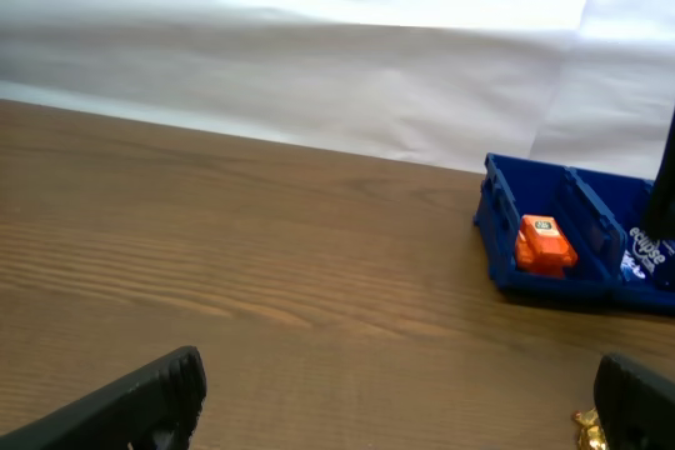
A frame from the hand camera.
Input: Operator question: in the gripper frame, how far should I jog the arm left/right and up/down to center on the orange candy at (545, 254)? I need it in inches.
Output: 5.1 inches right, 4.9 inches down
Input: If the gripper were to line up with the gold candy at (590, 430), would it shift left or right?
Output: Right
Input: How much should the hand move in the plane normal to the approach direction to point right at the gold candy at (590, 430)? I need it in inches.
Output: 5.0 inches right, 6.7 inches down
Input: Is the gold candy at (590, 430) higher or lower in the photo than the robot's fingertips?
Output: Lower
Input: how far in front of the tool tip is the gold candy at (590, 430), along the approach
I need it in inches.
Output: 4.7 inches
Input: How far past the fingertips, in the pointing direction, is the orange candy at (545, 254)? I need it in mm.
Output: 273 millimeters
